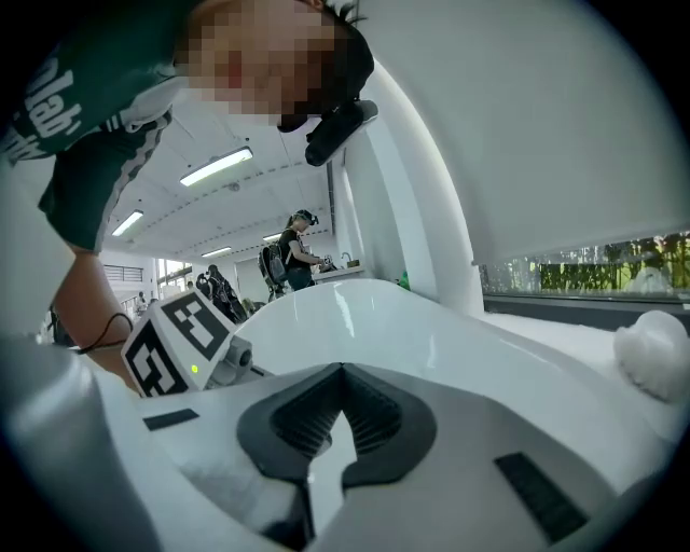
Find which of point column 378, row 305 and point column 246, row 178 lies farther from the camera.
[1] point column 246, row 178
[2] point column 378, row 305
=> 1
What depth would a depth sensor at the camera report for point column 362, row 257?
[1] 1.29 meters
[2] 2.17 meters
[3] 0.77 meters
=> 2
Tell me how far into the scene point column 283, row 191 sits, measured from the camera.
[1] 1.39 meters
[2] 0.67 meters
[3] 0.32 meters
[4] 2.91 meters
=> 4
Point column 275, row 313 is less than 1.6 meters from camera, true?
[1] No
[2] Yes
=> 2
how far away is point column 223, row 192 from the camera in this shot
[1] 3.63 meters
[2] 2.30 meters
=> 2
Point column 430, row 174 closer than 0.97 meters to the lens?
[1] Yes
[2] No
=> 1
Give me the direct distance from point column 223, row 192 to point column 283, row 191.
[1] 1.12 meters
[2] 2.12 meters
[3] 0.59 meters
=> 1
